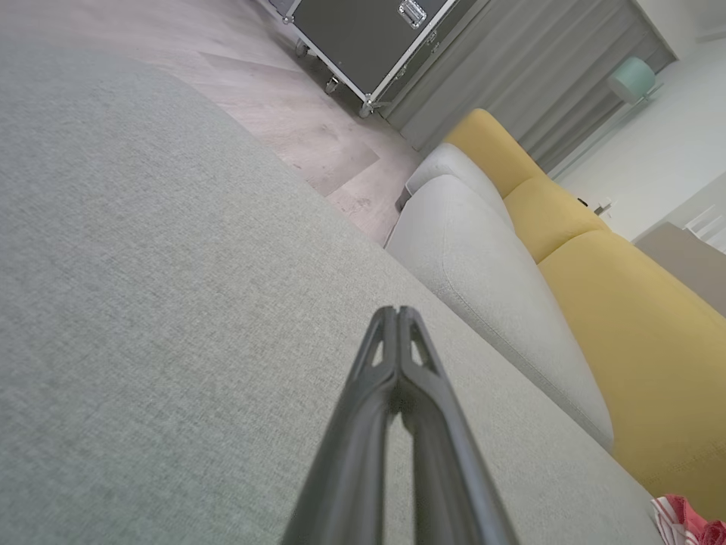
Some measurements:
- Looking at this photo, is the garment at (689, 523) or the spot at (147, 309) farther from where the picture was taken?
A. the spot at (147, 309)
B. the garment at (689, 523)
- B. the garment at (689, 523)
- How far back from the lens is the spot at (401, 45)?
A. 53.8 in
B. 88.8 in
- B. 88.8 in
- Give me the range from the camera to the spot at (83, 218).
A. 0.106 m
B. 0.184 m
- B. 0.184 m
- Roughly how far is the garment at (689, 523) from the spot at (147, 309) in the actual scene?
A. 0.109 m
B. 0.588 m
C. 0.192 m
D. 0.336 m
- B. 0.588 m
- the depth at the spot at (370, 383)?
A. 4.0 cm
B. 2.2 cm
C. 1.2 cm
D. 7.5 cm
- D. 7.5 cm
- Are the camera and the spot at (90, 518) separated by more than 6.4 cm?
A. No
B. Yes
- B. Yes
